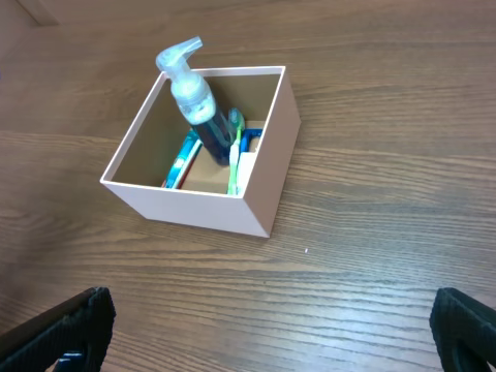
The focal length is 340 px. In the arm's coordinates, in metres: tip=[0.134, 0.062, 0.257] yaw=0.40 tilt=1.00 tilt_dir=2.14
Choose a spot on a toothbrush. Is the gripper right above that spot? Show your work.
Toothbrush: at (236, 119)
Going straight down, the gripper lands at: (336, 365)
Error right in the image ≈ -0.112 m
Error up in the image ≈ 0.316 m
Image right, in the arm's axes = (cos(yaw), sin(yaw)) = (cos(0.40), sin(0.40)) = (0.921, 0.389)
Image up, in the arm's axes = (-sin(yaw), cos(yaw)) = (-0.389, 0.921)
Move = error right × image right + error up × image up = -0.112 × (0.921, 0.389) + 0.316 × (-0.389, 0.921) = (-0.226, 0.247) m
Target = tip + move = (0.134, 0.062) + (-0.226, 0.247) = (-0.092, 0.309) m
Length of the move = √((-0.226)² + 0.247²) = 0.335 m
Lined up (within 0.02 m)? 0.335 ≥ 0.02, so no
